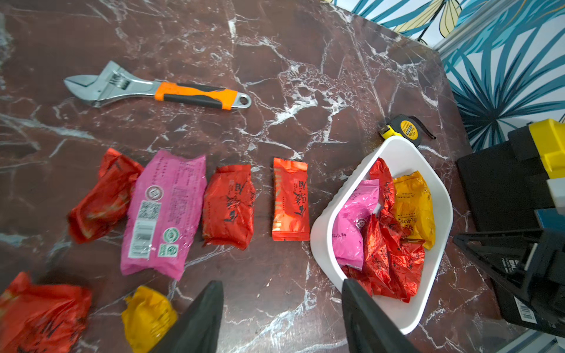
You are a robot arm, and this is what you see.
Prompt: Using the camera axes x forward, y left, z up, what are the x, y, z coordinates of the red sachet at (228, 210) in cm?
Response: (21.6, 5.8, -3.5)

